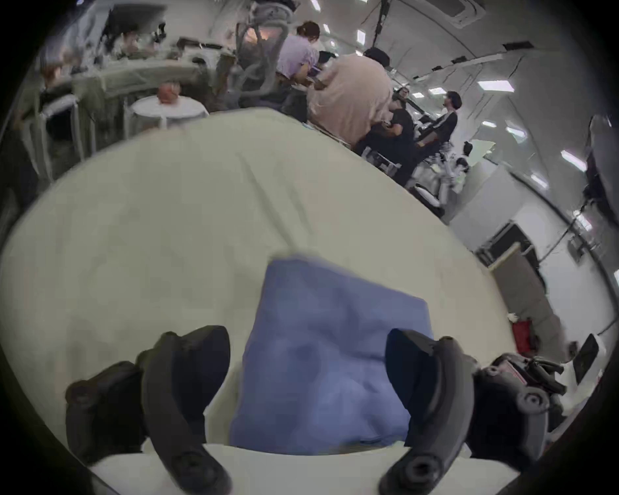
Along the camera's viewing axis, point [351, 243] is 31.6 centimeters out.
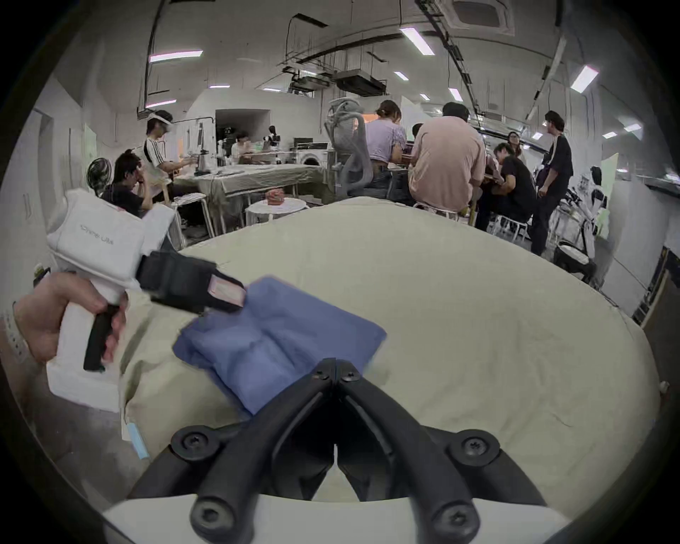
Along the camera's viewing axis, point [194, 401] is 17.3 centimeters out.
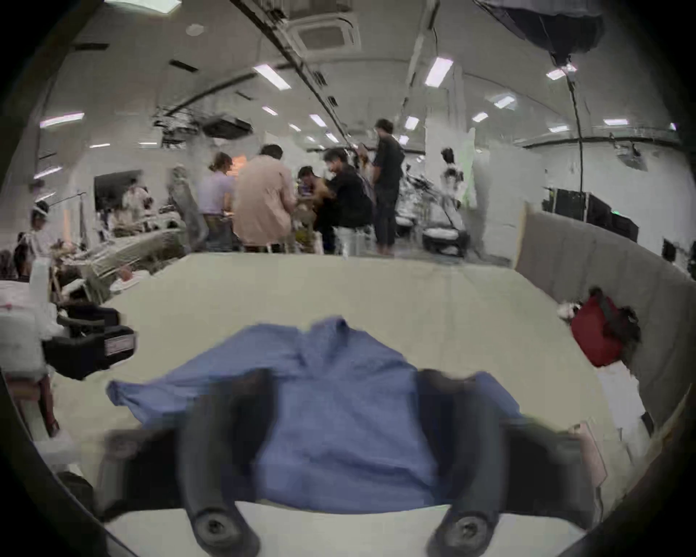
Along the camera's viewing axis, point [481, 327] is 50.0 centimeters out.
